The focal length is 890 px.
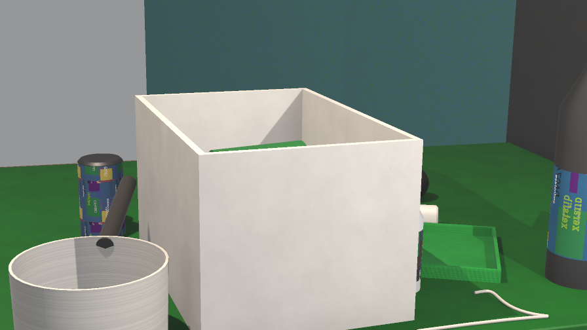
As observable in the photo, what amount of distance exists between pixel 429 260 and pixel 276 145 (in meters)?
0.311

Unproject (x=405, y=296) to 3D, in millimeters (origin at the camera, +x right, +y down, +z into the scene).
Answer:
(132, 155, 1046)

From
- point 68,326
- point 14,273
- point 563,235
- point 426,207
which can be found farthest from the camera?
point 426,207

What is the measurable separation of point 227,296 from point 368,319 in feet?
0.581

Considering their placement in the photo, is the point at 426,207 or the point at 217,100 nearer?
the point at 217,100

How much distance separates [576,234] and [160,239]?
0.537 m

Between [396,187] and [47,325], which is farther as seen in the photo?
[396,187]

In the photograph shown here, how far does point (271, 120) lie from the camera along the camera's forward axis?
133.6 cm

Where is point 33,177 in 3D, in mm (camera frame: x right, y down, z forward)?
(-488, 23, 1669)

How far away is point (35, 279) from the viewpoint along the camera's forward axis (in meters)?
1.012

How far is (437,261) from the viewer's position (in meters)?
1.246

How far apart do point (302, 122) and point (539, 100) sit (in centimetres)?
73.8

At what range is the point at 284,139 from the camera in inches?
53.16

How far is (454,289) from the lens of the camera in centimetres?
115.5

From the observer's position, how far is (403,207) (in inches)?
40.04

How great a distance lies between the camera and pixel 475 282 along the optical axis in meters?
1.179

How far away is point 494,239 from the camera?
1.294m
